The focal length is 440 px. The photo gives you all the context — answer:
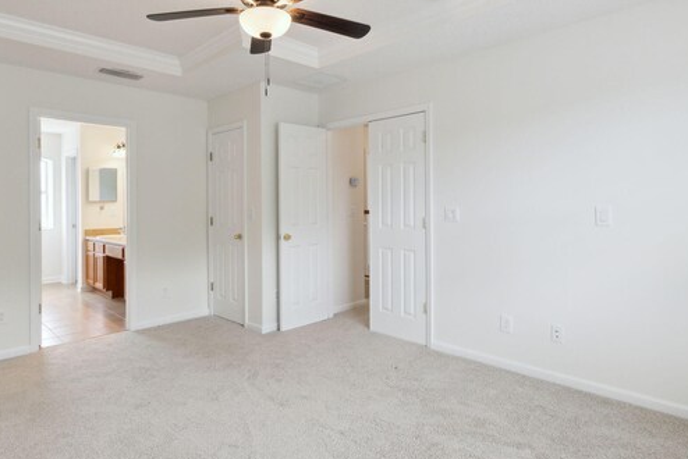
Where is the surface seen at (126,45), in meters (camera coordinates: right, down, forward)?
(-1.79, -1.52, 3.47)

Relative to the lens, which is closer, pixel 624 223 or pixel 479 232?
pixel 624 223

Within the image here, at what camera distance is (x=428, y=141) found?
12.2 ft

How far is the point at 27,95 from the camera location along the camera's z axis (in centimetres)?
361

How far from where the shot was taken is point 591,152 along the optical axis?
9.43 feet

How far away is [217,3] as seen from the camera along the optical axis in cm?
278

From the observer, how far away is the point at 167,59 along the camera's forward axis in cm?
377

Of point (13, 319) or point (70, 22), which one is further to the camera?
point (13, 319)

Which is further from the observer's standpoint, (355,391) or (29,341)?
(29,341)

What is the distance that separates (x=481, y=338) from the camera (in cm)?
352

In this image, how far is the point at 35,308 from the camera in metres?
3.73

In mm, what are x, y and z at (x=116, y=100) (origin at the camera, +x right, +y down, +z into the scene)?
(-2233, -1265, 4157)

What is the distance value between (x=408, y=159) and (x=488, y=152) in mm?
735

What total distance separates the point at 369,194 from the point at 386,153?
431mm

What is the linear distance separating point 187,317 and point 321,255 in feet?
5.30

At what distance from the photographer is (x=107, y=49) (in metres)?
3.41

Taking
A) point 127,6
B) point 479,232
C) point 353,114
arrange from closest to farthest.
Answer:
point 127,6 → point 479,232 → point 353,114

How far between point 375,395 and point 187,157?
323 centimetres

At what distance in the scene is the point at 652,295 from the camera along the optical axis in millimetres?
2724

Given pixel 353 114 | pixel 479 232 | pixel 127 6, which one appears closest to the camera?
pixel 127 6

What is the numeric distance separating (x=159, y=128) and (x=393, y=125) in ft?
8.00

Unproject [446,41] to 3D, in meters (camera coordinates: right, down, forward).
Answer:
(0.75, -1.39, 3.18)

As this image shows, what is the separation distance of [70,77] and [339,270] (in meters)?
3.26
